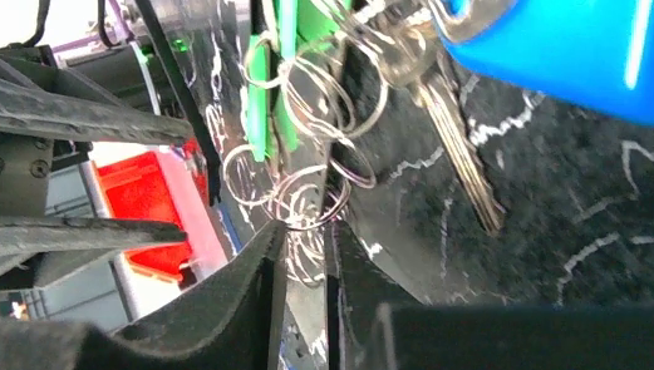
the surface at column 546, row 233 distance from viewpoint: 9.0cm
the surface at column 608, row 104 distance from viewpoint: 6.4cm
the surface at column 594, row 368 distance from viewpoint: 3.2cm
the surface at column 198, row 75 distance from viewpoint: 30.0cm
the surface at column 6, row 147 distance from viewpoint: 17.9cm
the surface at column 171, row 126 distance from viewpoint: 14.1cm
